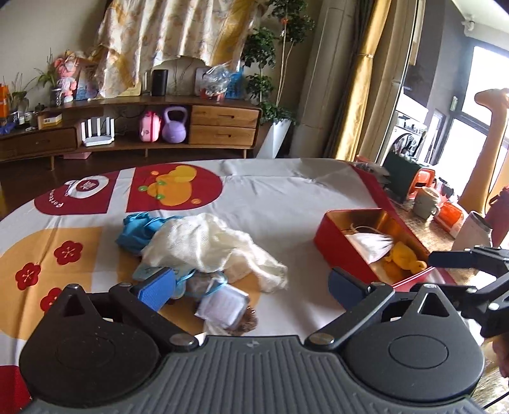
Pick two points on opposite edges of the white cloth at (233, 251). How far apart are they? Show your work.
Physical span ≈ 17.3 cm
Endpoints: (154, 234), (277, 261)
Span in pixels = √((277 - 154)² + (261 - 234)²) = 126 px
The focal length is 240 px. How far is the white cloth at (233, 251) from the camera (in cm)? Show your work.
Depth = focal length × physical span / span in pixels = 240 × 17.3 / 126 = 33.0 cm
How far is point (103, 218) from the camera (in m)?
0.382
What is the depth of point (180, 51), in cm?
138.3
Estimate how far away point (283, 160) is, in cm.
75.9
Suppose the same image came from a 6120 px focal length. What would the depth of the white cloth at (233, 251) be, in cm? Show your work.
Depth = focal length × physical span / span in pixels = 6120 × 17.3 / 126 = 840.3 cm
